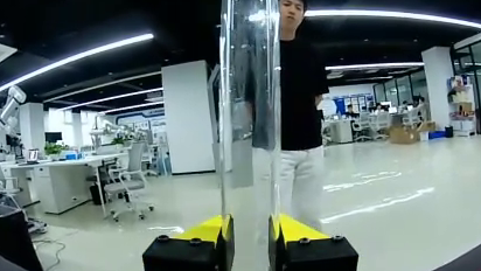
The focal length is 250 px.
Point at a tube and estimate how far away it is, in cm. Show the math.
Pixel: (248, 94)
Opposite edges: (220, 148), (279, 148)
Span in pixels = 279 - 220 = 59 px
Actual span ≈ 2.1 cm
Depth = focal length × actual span / span in pixels = 250 × 2.1 / 59 = 8.9 cm
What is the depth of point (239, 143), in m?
0.087
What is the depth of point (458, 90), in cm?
436.1
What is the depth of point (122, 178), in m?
2.802
